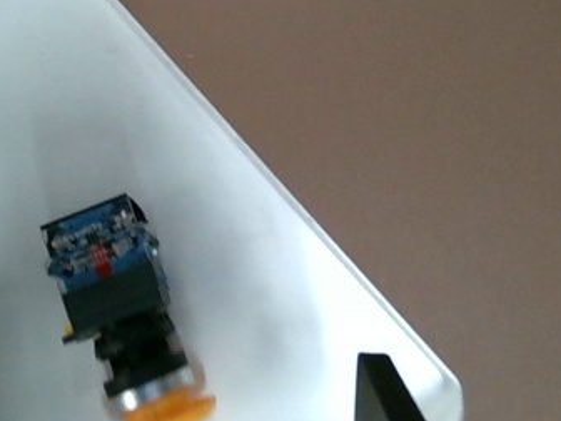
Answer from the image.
Prompt: Straight-line distance, gripper fingertips to the button at column 114, row 309 (mm)?
Response: 61mm

